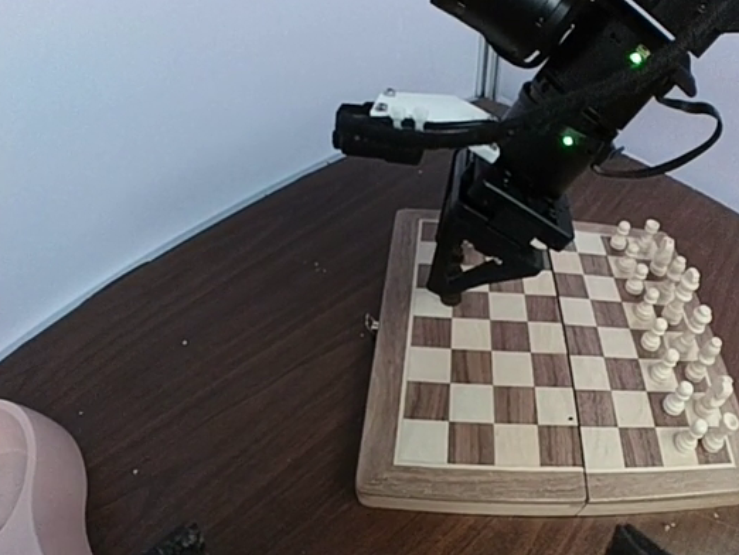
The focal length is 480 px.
| front-most of the point at (486, 196), the point at (583, 82) | point at (583, 82) |
| d(the point at (486, 196), the point at (9, 180)) (inches) | 16.5 |
| depth reading for the point at (691, 310) (inches) | 13.9 |
